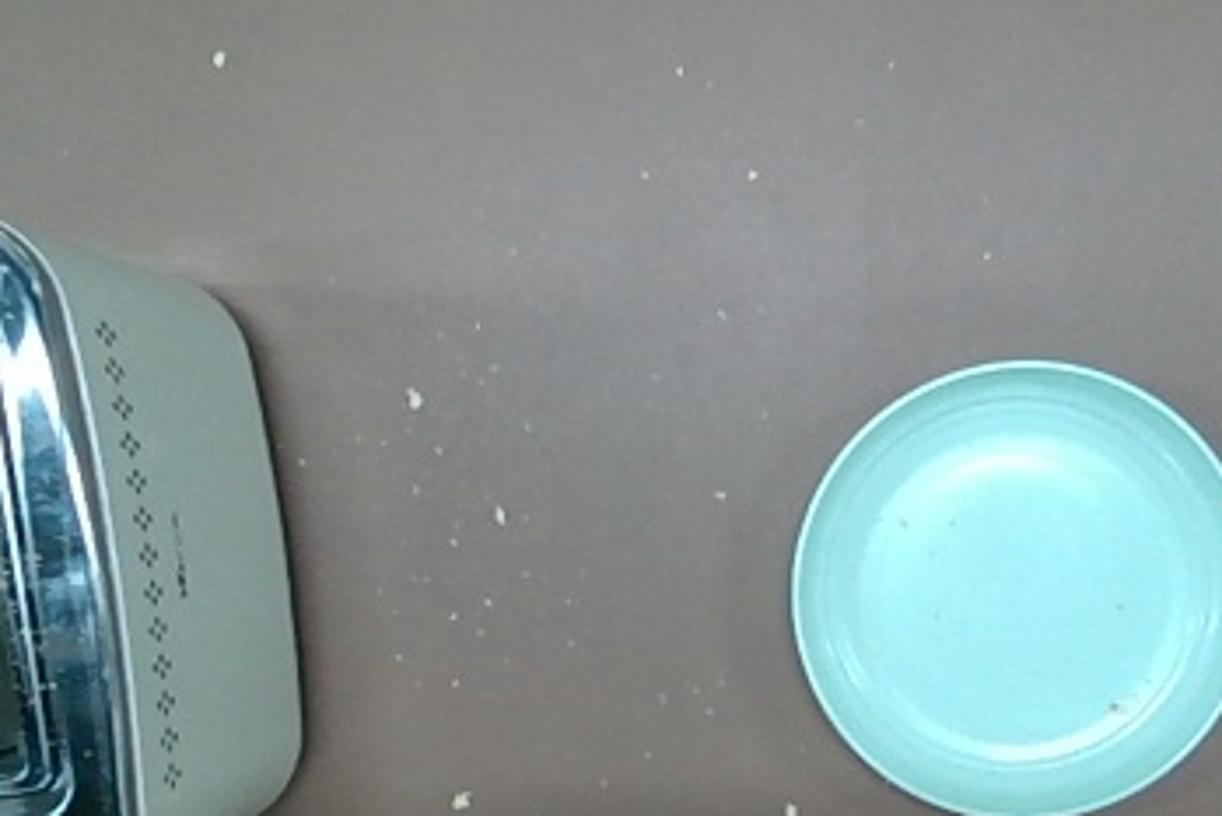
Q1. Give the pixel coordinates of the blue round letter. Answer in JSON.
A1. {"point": null}

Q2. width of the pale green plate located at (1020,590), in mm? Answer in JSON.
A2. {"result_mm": 199}

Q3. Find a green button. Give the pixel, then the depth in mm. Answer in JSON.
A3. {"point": null, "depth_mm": null}

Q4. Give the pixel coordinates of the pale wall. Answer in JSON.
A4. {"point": null}

